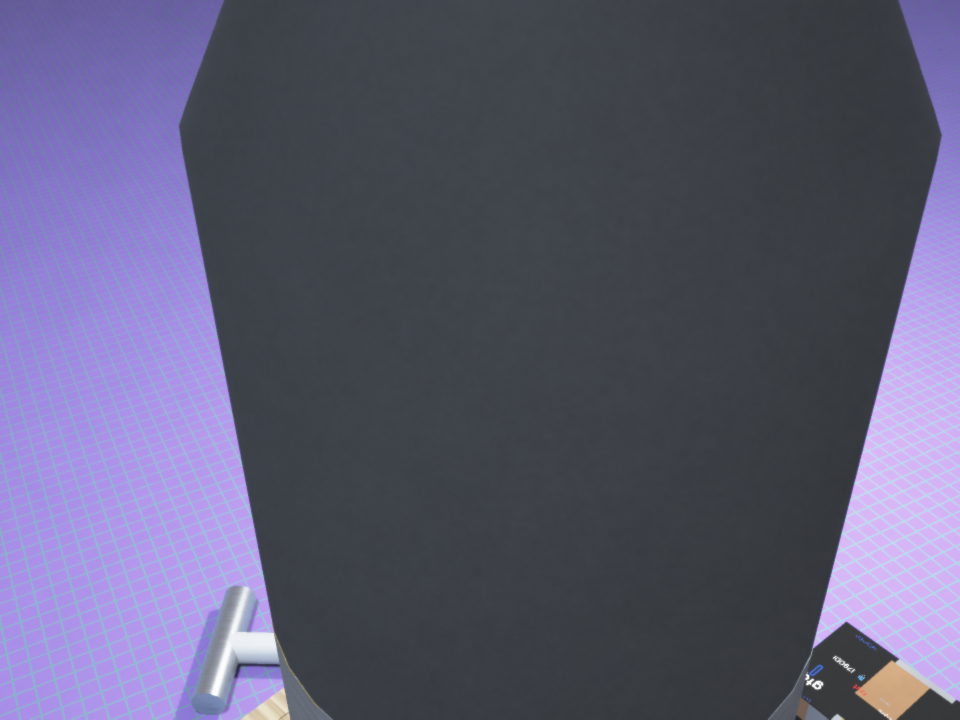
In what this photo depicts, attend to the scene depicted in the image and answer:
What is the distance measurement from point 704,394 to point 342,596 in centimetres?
5.2

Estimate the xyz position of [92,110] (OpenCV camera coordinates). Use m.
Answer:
(-0.693, -0.446, 1.858)

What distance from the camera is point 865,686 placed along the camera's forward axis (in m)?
0.778

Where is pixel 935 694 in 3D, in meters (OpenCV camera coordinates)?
(0.338, 0.248, 0.771)

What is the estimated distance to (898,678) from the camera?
783 millimetres

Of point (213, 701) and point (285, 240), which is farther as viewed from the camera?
point (213, 701)

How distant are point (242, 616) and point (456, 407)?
2.674 ft

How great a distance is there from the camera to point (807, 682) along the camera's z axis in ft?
2.564

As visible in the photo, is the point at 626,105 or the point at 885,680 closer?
the point at 626,105

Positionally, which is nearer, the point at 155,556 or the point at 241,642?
the point at 241,642

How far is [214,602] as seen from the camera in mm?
905

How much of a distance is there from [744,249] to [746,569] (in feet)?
0.140

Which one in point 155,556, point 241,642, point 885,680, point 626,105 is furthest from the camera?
point 155,556

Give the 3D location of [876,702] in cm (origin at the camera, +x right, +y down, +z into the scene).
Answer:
(29.2, 25.3, 76.6)

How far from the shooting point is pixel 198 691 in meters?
0.799

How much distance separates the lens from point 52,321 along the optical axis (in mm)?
1283

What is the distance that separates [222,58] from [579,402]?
5.1cm

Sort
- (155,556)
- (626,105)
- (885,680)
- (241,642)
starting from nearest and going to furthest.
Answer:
1. (626,105)
2. (885,680)
3. (241,642)
4. (155,556)

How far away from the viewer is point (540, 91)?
0.288 ft

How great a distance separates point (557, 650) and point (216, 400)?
3.512 feet

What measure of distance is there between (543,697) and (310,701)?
4.1 centimetres

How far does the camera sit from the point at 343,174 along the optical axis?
0.307 feet

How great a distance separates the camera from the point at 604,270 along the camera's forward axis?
3.52 inches
